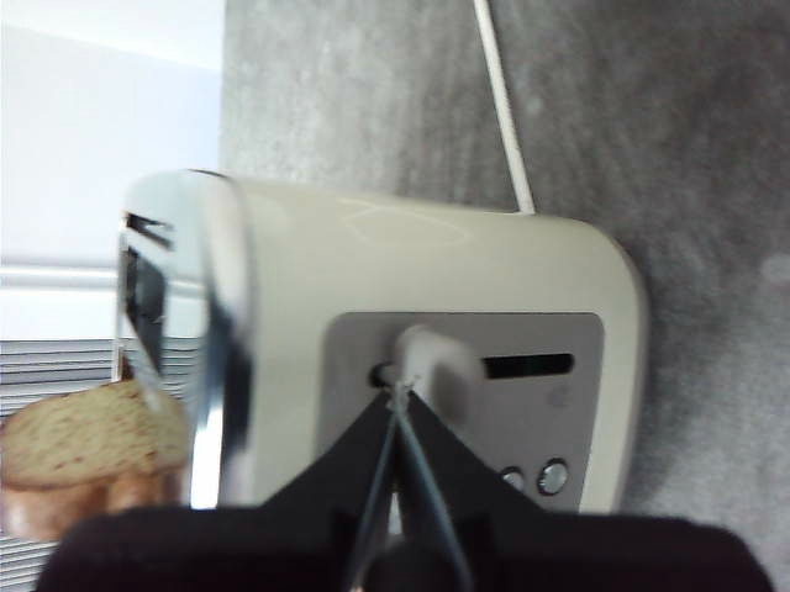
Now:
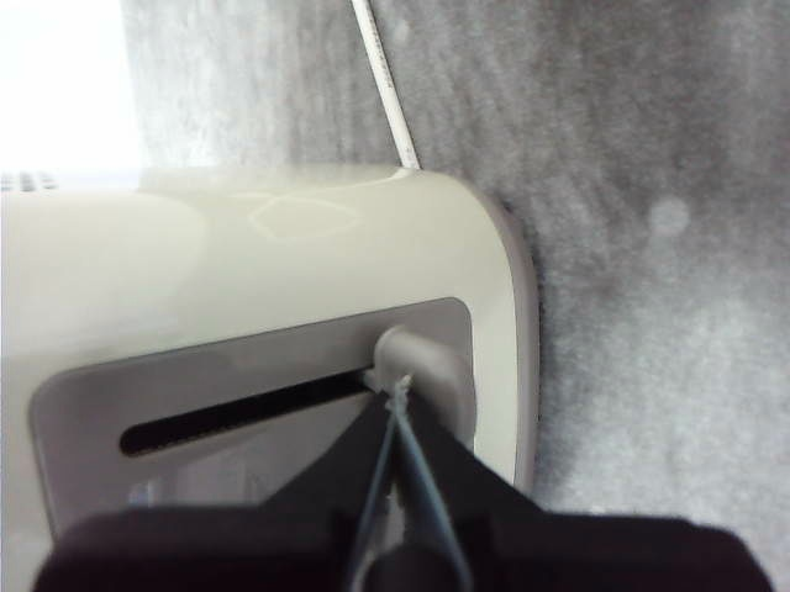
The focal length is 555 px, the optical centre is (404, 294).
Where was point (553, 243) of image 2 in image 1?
[665, 286]
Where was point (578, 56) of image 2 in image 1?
[706, 140]
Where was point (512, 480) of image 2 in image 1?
[616, 482]
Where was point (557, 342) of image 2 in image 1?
[660, 371]
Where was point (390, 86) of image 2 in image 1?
[517, 149]
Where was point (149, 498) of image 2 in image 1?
hidden
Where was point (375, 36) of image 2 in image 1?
[509, 108]
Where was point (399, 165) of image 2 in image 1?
[516, 210]
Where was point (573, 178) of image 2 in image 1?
[691, 233]
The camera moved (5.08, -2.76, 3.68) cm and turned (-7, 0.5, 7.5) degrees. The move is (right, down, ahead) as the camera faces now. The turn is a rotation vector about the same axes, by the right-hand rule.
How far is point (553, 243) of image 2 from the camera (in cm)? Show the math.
Same point in image 1: (665, 286)
Lens distortion: small
Corrected for the turn = (665, 286) rotated by (7, -0.5, -7.5) degrees = (655, 184)
Shift in x = 655 - 553 = 102 px
Pixels from centre = 655 - 404 = 251 px
Depth = (focal length * move right - pixels from centre * move ahead) / shift = (555 * 5.08 - 251 * 3.68) / 102 = (2819.4 - 923.68) / 102 = 1895.72 / 102 = 18.6 cm
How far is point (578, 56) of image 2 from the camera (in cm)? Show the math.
Same point in image 1: (706, 140)
Lens distortion: small
Corrected for the turn = (706, 140) rotated by (7, -0.5, -7.5) degrees = (686, 25)
Shift in x = 686 - 578 = 108 px
Pixels from centre = 686 - 404 = 282 px
Depth = (focal length * move right - pixels from centre * move ahead) / shift = (555 * 5.08 - 282 * 3.68) / 108 = (2819.4 - 1037.76) / 108 = 1781.64 / 108 = 16.5 cm
